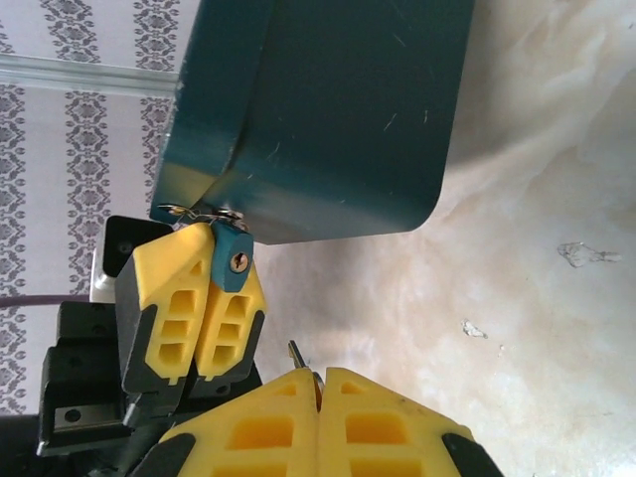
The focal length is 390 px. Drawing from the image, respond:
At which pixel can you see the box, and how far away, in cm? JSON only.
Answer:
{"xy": [328, 109], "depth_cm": 10.1}

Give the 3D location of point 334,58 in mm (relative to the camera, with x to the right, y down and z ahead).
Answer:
(4, -48, 101)

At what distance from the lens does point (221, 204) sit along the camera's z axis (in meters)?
0.143

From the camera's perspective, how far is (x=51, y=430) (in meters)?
0.156

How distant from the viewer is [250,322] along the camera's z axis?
0.582 feet

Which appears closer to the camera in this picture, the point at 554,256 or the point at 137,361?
the point at 554,256

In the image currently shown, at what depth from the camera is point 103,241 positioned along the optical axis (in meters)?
0.223

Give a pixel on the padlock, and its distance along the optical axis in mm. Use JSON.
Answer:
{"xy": [235, 260], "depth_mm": 156}

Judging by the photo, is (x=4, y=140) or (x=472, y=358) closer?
(x=472, y=358)

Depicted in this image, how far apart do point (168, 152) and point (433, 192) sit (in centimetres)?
7.3

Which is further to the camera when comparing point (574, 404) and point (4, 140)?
point (4, 140)

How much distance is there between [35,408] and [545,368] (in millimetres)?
766

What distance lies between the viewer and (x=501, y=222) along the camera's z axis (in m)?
0.134

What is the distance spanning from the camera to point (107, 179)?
745 mm

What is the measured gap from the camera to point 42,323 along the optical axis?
2.142 feet

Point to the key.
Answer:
(296, 353)

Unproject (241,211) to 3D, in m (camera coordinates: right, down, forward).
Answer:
(-0.029, -0.012, 0.148)

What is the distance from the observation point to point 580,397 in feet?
0.368

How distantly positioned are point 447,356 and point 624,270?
7.8cm

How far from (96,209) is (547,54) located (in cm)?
77.8
